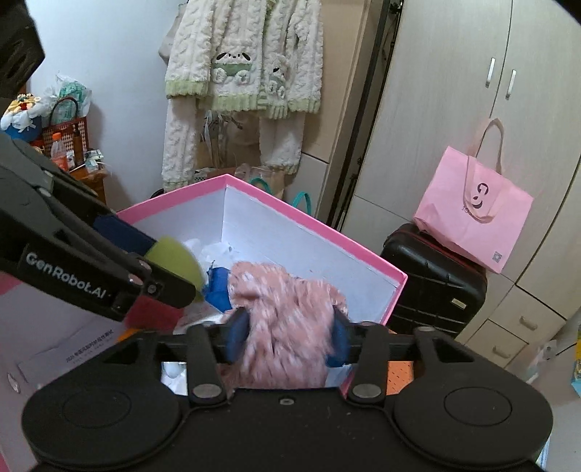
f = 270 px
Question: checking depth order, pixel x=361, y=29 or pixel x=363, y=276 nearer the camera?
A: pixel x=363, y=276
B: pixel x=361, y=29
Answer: A

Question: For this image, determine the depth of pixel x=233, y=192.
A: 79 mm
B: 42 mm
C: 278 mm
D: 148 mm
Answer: C

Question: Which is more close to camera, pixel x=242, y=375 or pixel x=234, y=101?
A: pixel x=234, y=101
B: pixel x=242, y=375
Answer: B

